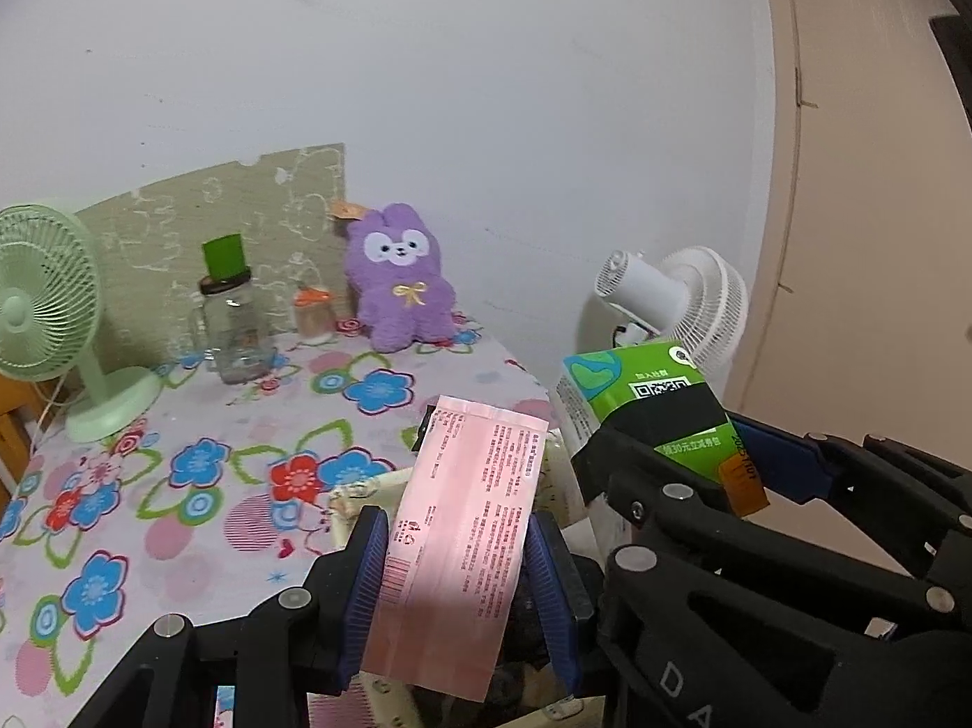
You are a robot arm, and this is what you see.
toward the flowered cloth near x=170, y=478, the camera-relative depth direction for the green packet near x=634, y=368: farther
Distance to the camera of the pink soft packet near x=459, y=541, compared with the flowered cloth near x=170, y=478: closer.
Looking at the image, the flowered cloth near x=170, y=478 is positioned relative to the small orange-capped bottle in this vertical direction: down.
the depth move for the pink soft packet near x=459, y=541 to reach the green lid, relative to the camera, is farther
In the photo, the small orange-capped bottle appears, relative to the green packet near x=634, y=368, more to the left.
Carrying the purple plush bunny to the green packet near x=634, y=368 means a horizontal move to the right in the frame.
